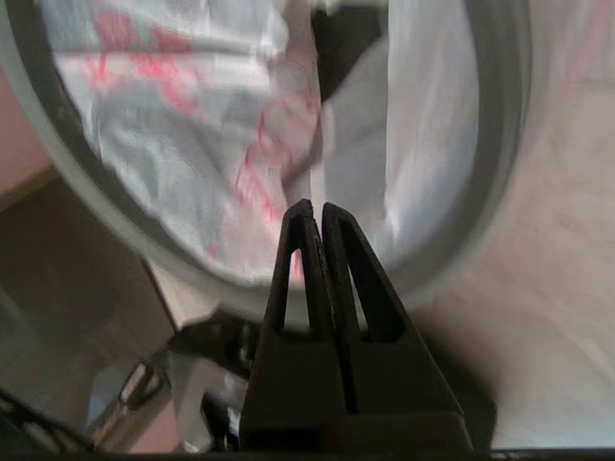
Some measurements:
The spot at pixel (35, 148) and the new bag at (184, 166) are 51.9 cm apart.
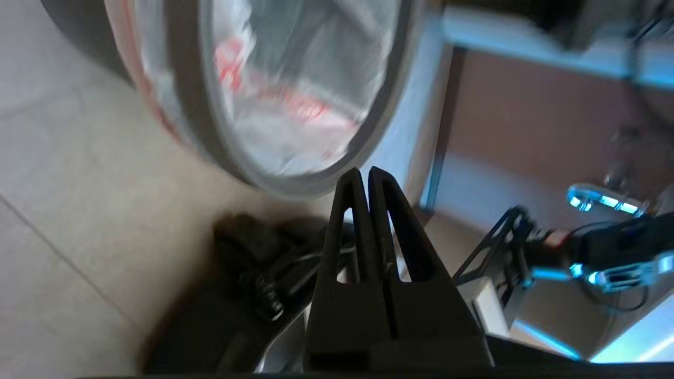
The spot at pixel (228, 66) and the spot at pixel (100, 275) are 42.4 cm apart.
